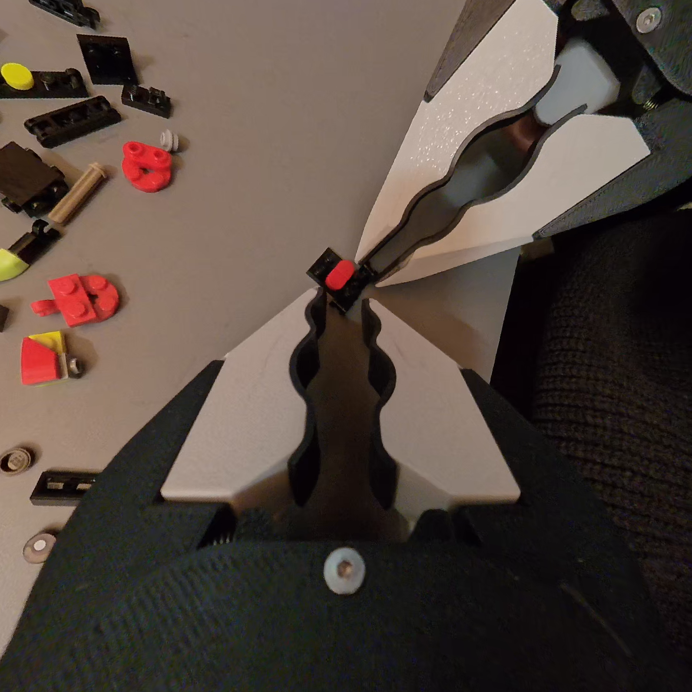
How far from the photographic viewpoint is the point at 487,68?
0.357ft

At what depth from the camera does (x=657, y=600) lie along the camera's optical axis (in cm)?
11.6

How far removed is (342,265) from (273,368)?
7.1cm

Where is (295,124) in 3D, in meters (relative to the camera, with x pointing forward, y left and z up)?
(0.164, 0.024, 0.106)

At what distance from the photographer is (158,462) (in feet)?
0.23

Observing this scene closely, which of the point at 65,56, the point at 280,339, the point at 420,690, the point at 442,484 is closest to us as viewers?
the point at 420,690

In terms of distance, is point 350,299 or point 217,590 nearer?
point 217,590

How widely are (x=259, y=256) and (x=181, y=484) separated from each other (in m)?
0.10

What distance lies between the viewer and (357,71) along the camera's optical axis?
18.4 centimetres

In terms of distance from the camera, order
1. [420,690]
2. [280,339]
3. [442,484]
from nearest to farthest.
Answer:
1. [420,690]
2. [442,484]
3. [280,339]

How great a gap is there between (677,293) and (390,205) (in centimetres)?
14.9

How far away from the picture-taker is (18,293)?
113 millimetres

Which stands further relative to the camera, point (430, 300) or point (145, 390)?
point (430, 300)

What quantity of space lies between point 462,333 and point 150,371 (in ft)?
0.47

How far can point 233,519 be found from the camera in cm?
6.4

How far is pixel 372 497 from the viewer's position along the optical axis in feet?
0.48

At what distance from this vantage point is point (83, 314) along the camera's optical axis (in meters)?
0.11

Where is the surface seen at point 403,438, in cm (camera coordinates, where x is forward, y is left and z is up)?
(7.5, -1.2, -1.9)

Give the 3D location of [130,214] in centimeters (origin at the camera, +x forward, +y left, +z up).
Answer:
(12.9, 8.0, 4.9)

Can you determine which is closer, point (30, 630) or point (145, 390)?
point (30, 630)

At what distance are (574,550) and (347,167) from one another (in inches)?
6.73

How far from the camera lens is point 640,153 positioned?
0.11 meters

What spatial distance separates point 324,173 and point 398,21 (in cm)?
12.7
